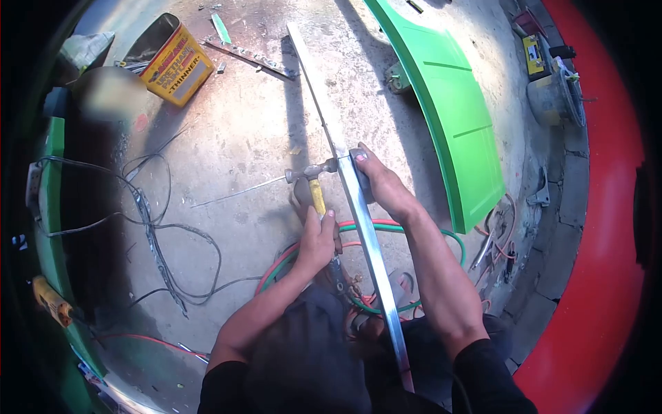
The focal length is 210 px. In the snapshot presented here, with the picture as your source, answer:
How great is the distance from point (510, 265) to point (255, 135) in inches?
48.08

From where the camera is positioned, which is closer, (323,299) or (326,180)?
(323,299)

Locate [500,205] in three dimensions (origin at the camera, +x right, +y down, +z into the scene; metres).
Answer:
(0.741, -0.045, 0.682)

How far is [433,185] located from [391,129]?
220 mm

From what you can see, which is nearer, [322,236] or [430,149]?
[322,236]

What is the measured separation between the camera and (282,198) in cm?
54.6

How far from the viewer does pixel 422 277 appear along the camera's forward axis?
30.0 cm

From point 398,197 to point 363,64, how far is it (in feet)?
1.526

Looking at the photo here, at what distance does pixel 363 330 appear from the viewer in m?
0.624

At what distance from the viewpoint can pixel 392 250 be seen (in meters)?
0.630

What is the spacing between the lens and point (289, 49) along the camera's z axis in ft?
1.484

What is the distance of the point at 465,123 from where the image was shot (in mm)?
490

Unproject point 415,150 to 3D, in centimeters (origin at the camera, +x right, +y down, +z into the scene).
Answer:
(26.1, -19.5, 57.5)

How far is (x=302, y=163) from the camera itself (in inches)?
21.05

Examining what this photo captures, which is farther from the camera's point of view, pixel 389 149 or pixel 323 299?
pixel 389 149

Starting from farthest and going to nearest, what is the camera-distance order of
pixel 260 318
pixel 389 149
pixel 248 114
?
pixel 389 149
pixel 248 114
pixel 260 318

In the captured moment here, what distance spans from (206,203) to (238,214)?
0.099m

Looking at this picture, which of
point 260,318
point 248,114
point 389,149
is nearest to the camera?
point 260,318

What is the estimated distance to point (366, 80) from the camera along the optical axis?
51.1 cm

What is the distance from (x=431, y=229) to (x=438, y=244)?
25mm

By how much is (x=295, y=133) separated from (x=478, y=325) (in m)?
0.576

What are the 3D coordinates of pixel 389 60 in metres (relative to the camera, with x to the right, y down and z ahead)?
(0.195, -0.491, 0.513)

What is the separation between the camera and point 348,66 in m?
0.494
